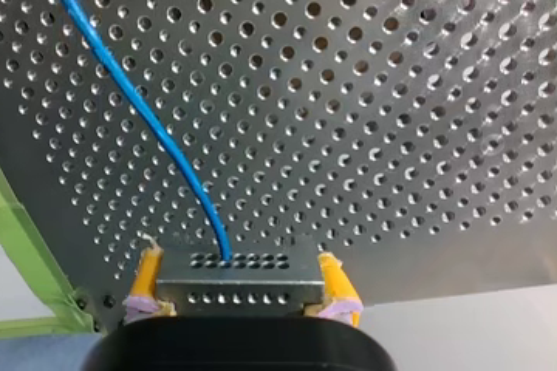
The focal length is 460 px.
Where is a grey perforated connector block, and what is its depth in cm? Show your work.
Location: (262, 283)
Opposite edges: (156, 282), (321, 275)
Size in pixels = sqrt((321 - 156)**2 + (282 - 275)**2) = 165 px
True size ~ 3.9 cm
Distance = focal length * true size / size in pixels = 460 * 3.9 / 165 = 10.9 cm
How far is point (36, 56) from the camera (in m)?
0.313
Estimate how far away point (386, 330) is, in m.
0.399
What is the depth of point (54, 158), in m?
0.352
